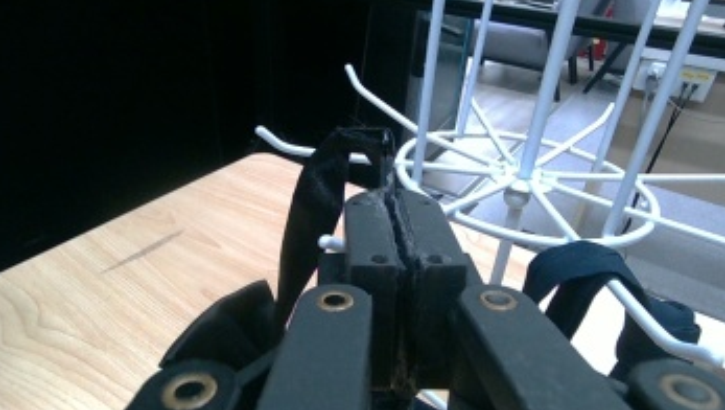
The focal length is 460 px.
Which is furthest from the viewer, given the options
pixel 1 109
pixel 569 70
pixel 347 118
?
pixel 569 70

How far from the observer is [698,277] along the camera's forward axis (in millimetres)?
1541

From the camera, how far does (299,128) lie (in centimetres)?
153.6

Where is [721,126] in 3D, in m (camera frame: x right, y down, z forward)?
(0.933, -0.204, 1.194)

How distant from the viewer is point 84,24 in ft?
3.096

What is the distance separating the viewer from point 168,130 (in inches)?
48.34

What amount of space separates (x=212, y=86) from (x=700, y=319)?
48.75 inches

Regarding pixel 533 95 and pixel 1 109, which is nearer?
pixel 1 109

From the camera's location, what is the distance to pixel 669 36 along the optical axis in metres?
0.913

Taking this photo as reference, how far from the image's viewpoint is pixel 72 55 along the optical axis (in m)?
0.942

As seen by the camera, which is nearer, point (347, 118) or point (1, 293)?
point (1, 293)

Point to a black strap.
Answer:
(322, 201)

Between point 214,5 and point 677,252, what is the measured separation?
1.751 metres

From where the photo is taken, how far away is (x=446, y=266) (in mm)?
76

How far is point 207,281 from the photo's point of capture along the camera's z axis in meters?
0.411

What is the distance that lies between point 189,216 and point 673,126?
1.297 m

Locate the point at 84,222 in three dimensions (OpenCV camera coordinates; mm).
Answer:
(-690, 44, 1105)

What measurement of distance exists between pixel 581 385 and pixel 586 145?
8.421ft
